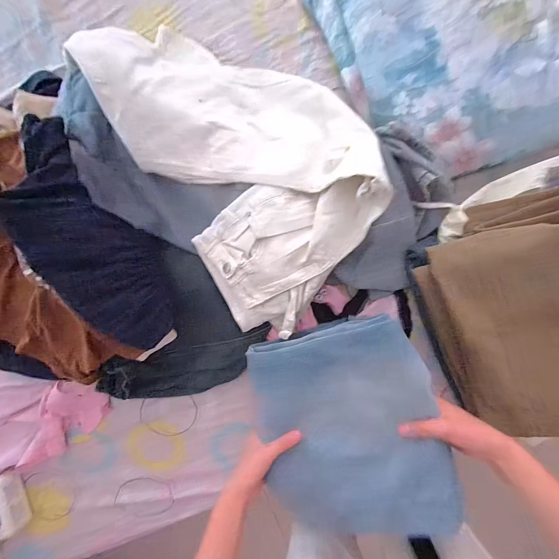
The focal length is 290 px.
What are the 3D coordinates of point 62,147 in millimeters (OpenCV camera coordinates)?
(-335, -204, 449)

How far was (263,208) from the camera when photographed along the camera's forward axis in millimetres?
468

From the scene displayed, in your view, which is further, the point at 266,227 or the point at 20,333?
the point at 20,333

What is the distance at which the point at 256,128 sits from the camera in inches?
19.43

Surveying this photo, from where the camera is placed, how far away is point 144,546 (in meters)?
1.284

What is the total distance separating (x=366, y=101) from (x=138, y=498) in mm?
884

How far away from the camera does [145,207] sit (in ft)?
1.652

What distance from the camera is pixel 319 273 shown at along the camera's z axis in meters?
0.477

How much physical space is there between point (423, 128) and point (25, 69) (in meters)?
0.772

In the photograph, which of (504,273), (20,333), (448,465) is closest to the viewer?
(448,465)

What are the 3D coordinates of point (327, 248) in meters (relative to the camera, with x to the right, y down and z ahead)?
(0.077, -0.049, 0.463)

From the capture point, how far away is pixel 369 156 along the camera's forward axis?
416 mm

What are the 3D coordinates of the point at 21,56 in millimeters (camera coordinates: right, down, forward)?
(-527, -454, 593)

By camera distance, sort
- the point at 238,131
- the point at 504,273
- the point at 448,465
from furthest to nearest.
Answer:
1. the point at 238,131
2. the point at 504,273
3. the point at 448,465

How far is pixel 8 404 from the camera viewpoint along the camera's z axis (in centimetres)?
60.6

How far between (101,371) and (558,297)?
0.754 metres

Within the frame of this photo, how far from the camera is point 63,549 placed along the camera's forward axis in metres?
0.592

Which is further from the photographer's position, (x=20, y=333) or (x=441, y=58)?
(x=20, y=333)

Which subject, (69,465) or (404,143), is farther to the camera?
(69,465)

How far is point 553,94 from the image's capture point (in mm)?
424

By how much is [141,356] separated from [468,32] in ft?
2.412

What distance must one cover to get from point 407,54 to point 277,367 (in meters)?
0.507

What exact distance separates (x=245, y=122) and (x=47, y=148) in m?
0.301
